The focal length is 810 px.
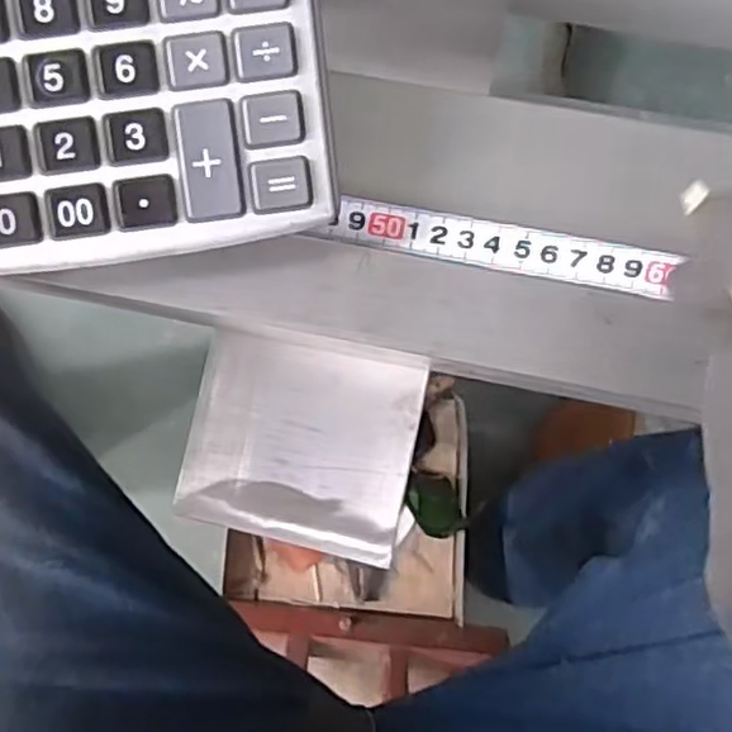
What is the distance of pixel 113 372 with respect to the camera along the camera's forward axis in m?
0.928

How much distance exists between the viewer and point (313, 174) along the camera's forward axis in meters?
0.256

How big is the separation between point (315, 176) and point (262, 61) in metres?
0.040

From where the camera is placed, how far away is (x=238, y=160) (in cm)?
24.9

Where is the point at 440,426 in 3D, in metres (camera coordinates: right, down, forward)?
(0.067, 0.057, 0.861)

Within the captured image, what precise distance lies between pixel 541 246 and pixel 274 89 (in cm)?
11.6

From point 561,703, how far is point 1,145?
407mm

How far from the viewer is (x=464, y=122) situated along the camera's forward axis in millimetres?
299

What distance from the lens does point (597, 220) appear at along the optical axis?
30.5 centimetres

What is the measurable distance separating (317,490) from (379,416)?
0.043 meters

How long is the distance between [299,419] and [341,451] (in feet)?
0.076

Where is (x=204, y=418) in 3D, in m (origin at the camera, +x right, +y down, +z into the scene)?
(-0.076, 0.022, 0.360)

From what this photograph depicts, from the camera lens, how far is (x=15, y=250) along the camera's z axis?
0.240m

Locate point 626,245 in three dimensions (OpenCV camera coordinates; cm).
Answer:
(8.9, -4.5, 30.5)

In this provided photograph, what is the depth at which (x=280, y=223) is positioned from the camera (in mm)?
257

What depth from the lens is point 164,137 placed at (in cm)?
24.3

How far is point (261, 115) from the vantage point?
0.248 meters
